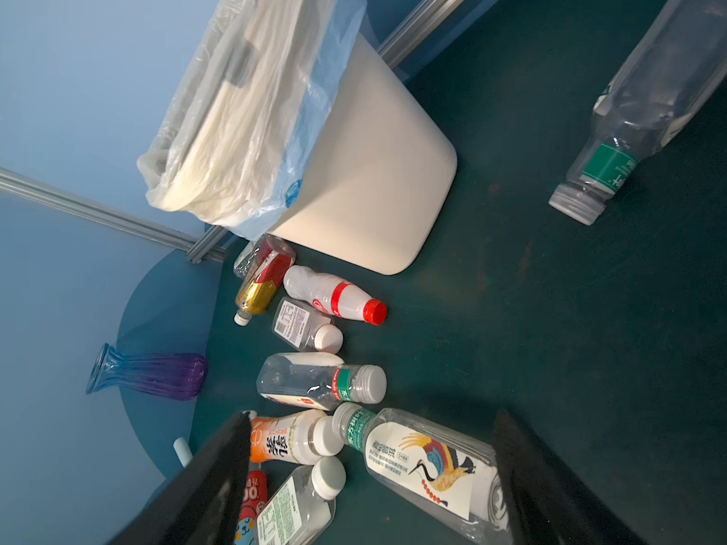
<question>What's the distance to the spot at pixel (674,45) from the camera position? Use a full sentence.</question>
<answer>From the look of it, the spot at pixel (674,45) is 8.3 inches from the camera.</answer>
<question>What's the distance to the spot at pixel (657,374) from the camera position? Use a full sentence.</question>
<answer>From the look of it, the spot at pixel (657,374) is 9.2 inches from the camera.</answer>
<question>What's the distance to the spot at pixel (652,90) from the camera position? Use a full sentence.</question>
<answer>From the look of it, the spot at pixel (652,90) is 8.8 inches from the camera.</answer>
